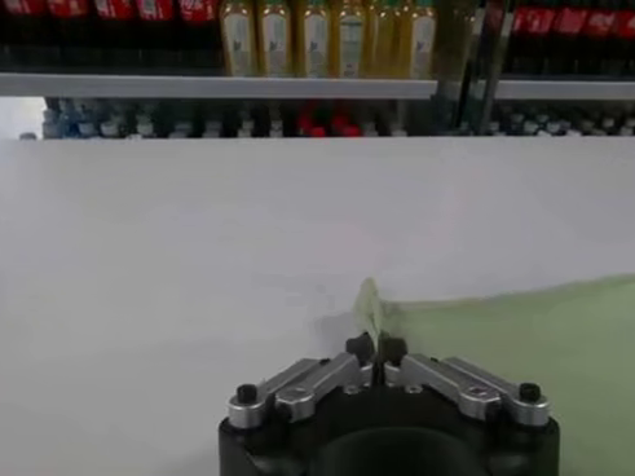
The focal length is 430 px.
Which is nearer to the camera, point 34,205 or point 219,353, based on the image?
point 219,353

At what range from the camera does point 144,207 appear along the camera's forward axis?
0.32 m

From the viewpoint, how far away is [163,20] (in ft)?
2.55

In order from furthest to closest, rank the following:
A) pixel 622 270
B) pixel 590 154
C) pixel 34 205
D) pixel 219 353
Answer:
pixel 590 154 > pixel 34 205 > pixel 622 270 > pixel 219 353

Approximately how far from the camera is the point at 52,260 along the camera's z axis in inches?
10.67

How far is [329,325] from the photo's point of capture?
0.765 ft

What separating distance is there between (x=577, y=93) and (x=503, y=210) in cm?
76.9

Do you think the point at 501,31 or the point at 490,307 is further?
the point at 501,31

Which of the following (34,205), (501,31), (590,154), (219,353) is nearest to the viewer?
(219,353)

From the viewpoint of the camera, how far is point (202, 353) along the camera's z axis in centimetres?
21.8

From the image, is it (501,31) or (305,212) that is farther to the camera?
(501,31)

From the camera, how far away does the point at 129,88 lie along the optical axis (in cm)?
82.0

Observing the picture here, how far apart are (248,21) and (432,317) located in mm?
736

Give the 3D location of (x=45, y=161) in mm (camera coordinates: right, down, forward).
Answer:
(-222, -63, 366)

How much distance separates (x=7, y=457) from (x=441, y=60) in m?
0.89

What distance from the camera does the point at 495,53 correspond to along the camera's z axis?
0.76 m

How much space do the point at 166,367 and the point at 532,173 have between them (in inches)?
13.24

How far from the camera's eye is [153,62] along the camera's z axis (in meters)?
0.81

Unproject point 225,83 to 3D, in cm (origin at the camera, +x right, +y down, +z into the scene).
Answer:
(-17.2, -29.2, 82.1)

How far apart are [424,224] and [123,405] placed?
218 millimetres

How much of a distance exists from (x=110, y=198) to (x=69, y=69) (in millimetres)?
623

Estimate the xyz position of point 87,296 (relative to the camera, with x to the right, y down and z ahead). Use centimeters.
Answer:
(-12.9, 3.3, 24.8)

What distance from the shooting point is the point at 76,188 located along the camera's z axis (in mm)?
334
